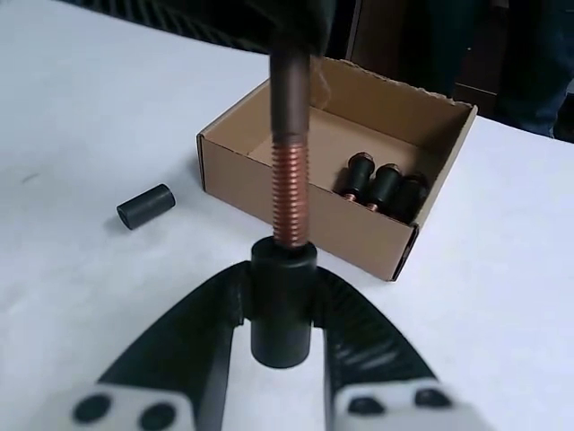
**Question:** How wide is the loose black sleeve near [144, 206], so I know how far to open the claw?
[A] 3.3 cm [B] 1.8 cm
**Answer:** B

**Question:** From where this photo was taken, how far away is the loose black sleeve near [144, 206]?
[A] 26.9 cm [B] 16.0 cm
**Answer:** A

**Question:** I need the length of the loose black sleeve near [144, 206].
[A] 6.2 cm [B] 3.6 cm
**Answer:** B

